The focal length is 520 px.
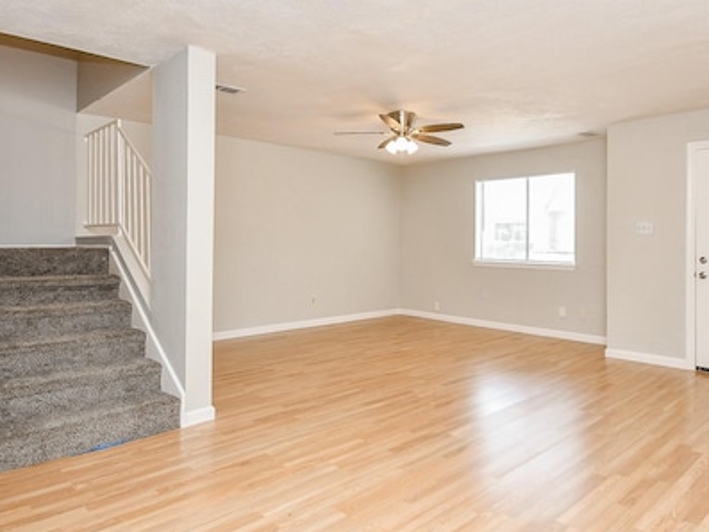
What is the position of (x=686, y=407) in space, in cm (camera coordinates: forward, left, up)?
(371, -247, -105)

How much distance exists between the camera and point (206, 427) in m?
3.68

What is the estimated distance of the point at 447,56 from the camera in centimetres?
340

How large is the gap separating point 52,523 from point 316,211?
5411mm

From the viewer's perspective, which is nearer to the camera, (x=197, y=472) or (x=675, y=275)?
(x=197, y=472)

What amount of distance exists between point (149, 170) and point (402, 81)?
83.7 inches

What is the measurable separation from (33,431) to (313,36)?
277cm

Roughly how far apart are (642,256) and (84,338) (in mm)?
4942

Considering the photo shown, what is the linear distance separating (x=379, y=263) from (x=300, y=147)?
226 centimetres

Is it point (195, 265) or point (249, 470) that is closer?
point (249, 470)

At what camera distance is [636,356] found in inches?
202

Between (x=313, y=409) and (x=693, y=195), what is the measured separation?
13.0 ft

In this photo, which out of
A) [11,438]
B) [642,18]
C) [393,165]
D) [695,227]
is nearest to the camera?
[642,18]

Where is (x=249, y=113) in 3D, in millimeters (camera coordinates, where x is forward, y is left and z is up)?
(5297, 1031, 1544)

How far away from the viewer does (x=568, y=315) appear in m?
6.39

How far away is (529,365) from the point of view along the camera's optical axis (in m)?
5.16

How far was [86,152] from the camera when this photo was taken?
5.61 m

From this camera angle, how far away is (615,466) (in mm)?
2824

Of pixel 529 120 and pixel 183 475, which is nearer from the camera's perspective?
pixel 183 475

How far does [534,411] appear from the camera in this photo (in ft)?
12.3

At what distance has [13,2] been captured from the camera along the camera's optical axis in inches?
116

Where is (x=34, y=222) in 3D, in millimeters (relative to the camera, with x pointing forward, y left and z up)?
(5491, 3062, 454)

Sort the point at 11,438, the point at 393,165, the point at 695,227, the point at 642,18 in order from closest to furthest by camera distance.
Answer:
the point at 642,18 → the point at 11,438 → the point at 695,227 → the point at 393,165
